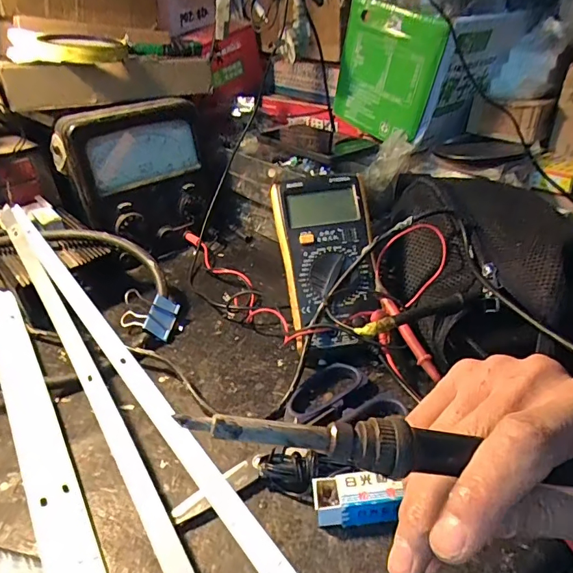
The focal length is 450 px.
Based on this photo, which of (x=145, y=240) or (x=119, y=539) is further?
(x=145, y=240)

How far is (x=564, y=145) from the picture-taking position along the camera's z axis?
1.624 ft

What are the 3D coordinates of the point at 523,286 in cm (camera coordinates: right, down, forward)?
(16.6, 0.0, 31.7)

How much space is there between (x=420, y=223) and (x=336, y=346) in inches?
4.89

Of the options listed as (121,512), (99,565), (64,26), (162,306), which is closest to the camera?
(99,565)

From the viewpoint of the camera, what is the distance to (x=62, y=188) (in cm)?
61.4

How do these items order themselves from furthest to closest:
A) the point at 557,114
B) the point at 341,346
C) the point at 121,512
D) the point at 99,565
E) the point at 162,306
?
the point at 557,114
the point at 162,306
the point at 341,346
the point at 121,512
the point at 99,565

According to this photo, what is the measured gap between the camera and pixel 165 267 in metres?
0.575

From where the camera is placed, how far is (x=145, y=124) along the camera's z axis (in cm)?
53.2

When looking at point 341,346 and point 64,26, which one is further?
point 64,26

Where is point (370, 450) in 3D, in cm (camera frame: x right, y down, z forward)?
(3.0, 5.9, 16.3)

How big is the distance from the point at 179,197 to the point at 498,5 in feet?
1.316

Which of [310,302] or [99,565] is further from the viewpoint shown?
[310,302]

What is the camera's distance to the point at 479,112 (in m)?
0.532

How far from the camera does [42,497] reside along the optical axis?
277 millimetres

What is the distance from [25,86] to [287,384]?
421 mm

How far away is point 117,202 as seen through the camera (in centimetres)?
52.7

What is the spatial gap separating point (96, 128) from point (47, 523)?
1.300 feet

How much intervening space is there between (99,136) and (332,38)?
343mm

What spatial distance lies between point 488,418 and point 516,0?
46.3 centimetres

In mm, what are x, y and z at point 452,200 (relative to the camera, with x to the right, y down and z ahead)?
(152, -79, 415)

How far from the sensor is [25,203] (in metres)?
0.585
